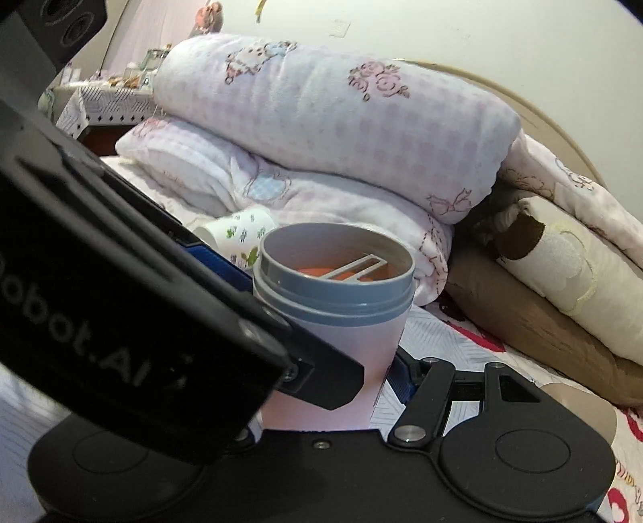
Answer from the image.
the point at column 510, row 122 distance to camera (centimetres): 28.9
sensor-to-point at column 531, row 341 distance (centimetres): 40.1
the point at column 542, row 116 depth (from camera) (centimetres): 59.8
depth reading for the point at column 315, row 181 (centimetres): 39.7
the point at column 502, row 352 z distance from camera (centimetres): 38.1
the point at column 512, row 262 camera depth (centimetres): 40.7
